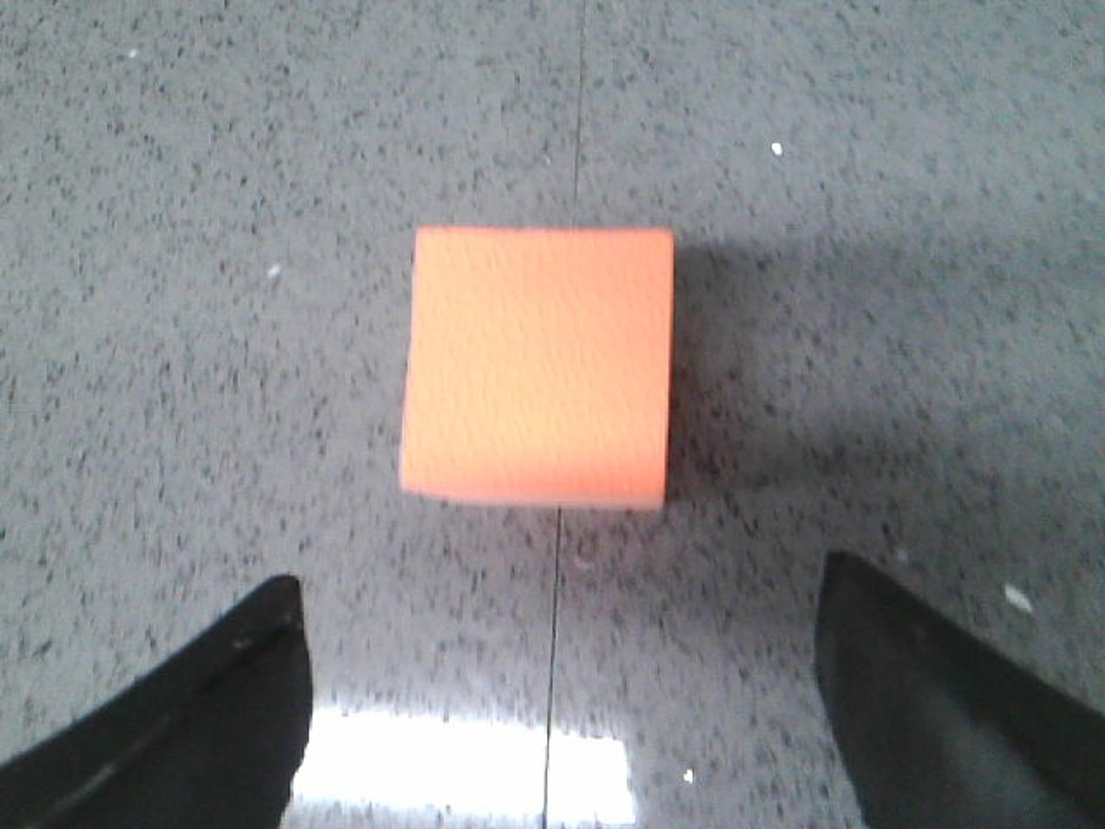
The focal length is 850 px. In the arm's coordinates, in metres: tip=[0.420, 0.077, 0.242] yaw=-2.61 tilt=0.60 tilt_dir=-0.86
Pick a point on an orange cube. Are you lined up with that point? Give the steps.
Orange cube: pixel (539, 367)
Going straight down, the gripper lands at: (622, 611)
Error right in the image ~ -0.013 m
Error up in the image ~ 0.055 m
Image right, in the arm's axes = (cos(yaw), sin(yaw)) = (cos(-2.61), sin(-2.61)) = (-0.862, -0.507)
Image up, in the arm's axes = (-sin(yaw), cos(yaw)) = (0.507, -0.862)
Move = error right * image right + error up * image up = -0.013 * (-0.862, -0.507) + 0.055 * (0.507, -0.862) = (0.039, -0.041) m
New position = tip + move = (0.420, 0.077) + (0.039, -0.041) = (0.459, 0.036) m
Distance to move = sqrt(0.039**2 + (-0.041)**2) = 0.057 m
Lined up (within 0.02 m)? 0.057 >= 0.02, so no
